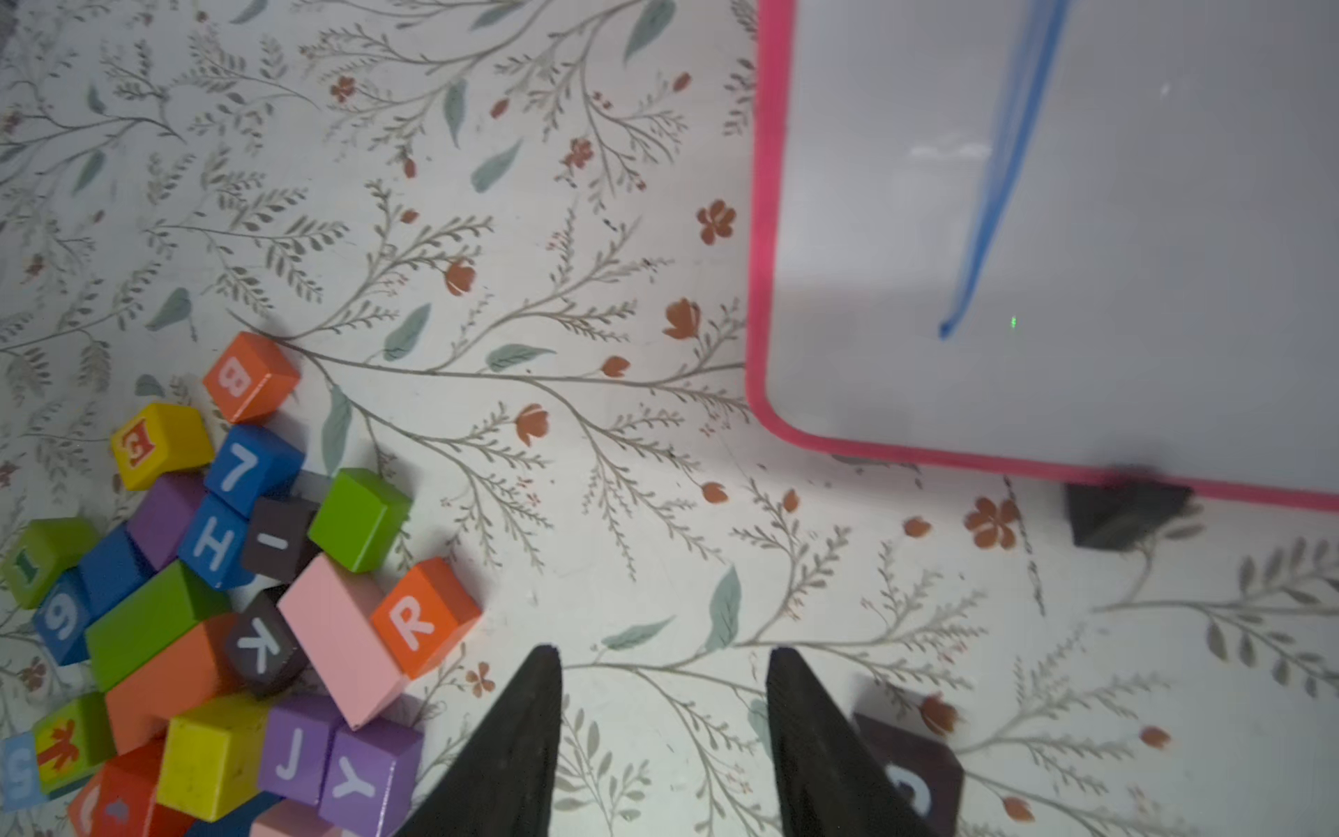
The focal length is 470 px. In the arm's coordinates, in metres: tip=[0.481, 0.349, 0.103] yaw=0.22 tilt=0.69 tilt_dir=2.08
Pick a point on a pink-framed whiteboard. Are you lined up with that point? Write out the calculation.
Pink-framed whiteboard: pixel (1159, 252)
Where the gripper would land, going straight down: (716, 605)
Offset right in the image ~ 0.097 m
Offset up in the image ~ 0.078 m
Image right, in the arm's axes = (cos(yaw), sin(yaw)) = (cos(0.22), sin(0.22)) = (0.976, 0.218)
Image up, in the arm's axes = (-sin(yaw), cos(yaw)) = (-0.218, 0.976)
Move = offset right * image right + offset up * image up = 0.097 * (0.976, 0.218) + 0.078 * (-0.218, 0.976) = (0.078, 0.097) m
New position = tip + move = (0.481, 0.349) + (0.078, 0.097) = (0.559, 0.446) m
Length of the move = sqrt(0.078**2 + 0.097**2) = 0.124 m
Lined up (within 0.02 m)? 0.124 >= 0.02, so no
